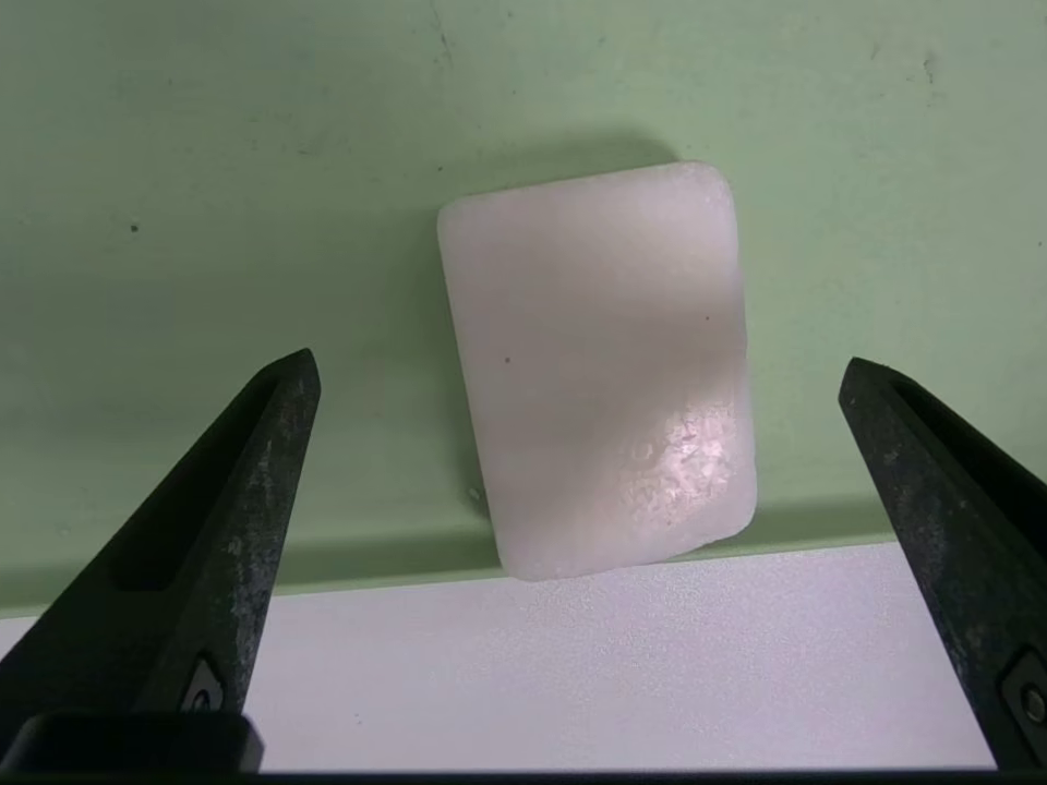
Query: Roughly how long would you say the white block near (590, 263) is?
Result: About 8.3 cm
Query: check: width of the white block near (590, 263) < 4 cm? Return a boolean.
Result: False
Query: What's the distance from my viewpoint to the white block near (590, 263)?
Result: About 13.8 cm
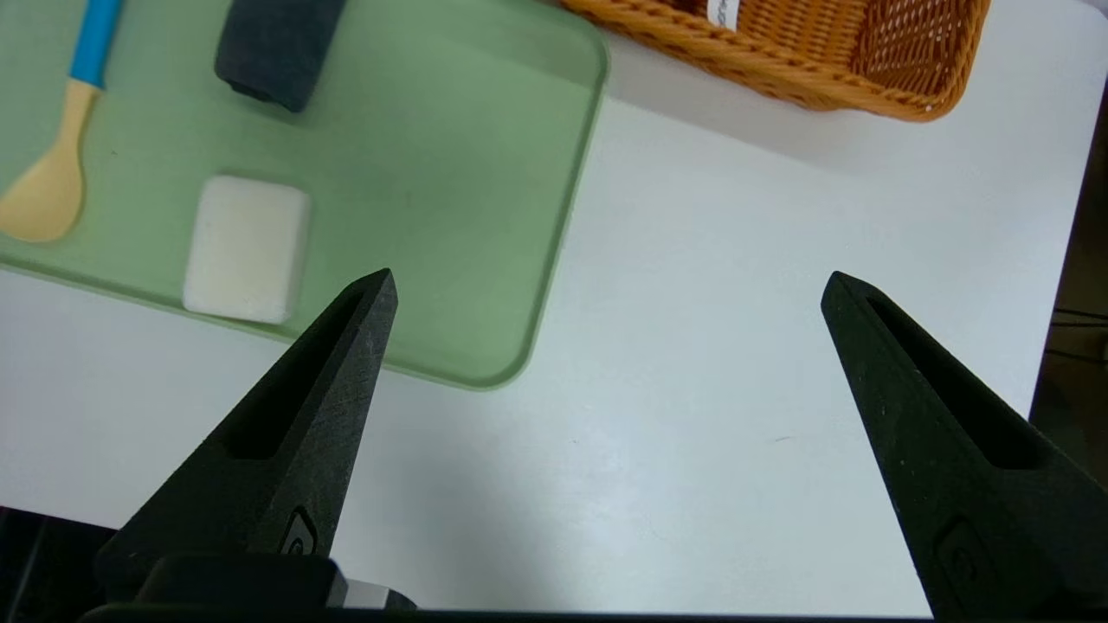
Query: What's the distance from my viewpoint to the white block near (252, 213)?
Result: About 34.4 cm
